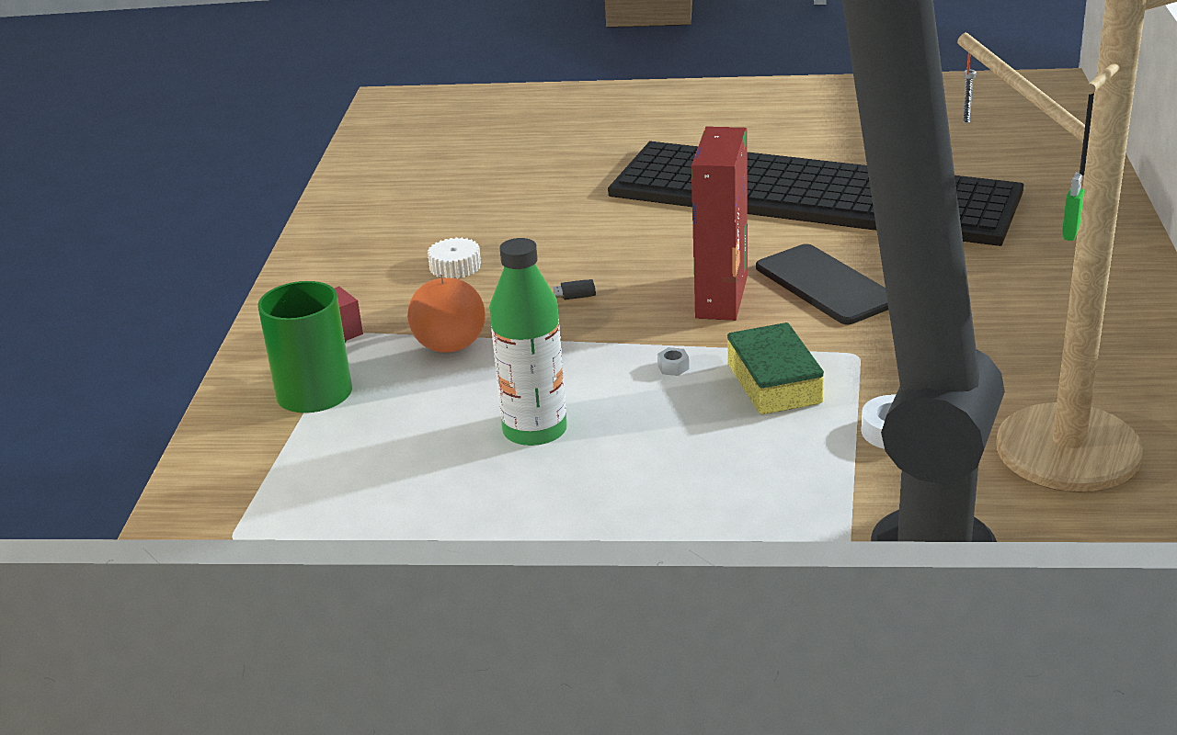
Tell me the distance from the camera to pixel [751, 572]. 78 centimetres
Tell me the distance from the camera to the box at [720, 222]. 144 centimetres
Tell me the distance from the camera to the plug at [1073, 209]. 103 centimetres
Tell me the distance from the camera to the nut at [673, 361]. 141 centimetres
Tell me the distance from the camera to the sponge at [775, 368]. 135 centimetres
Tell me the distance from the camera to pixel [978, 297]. 150 centimetres
